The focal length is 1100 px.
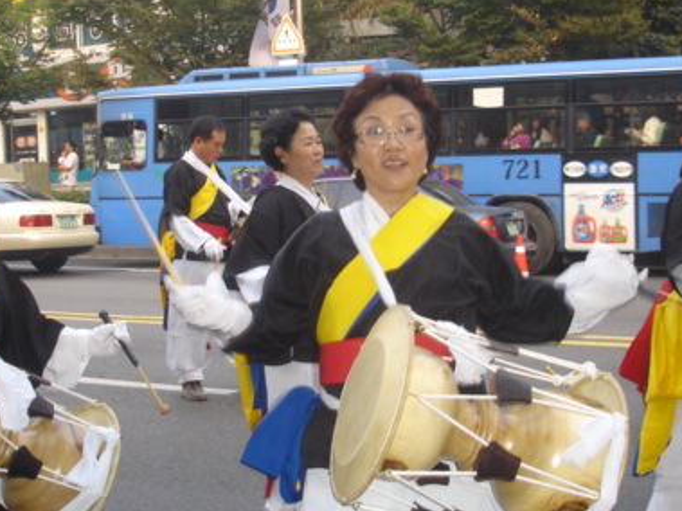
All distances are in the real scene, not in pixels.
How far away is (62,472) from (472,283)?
48.2 inches

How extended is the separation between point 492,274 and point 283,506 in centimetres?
211

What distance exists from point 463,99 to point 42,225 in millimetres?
6331

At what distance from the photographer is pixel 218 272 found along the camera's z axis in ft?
10.8

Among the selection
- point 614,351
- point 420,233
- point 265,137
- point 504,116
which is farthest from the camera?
point 504,116

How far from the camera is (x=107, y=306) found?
1233cm

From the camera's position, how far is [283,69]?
17347 mm

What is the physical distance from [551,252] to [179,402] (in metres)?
8.49

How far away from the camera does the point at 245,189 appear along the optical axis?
16.6m

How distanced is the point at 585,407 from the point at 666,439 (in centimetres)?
166

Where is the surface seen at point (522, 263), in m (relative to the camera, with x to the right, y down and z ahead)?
(2.17, 0.09, 13.14)

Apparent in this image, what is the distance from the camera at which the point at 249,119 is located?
16933 millimetres

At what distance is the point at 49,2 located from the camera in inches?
883

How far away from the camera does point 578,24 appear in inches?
754

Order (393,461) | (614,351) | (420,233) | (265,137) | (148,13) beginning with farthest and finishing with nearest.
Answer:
(148,13)
(614,351)
(265,137)
(420,233)
(393,461)

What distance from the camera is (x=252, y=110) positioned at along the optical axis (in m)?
16.9

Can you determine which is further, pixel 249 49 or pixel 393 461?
pixel 249 49

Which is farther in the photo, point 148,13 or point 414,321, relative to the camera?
point 148,13

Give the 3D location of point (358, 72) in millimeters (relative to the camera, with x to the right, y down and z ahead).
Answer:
(274, -2774, 16518)

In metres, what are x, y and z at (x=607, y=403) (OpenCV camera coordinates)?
(0.62, 0.35, 2.59)

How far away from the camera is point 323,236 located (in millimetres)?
2996

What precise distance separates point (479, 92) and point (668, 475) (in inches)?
474

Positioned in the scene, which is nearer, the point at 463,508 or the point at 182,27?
the point at 463,508
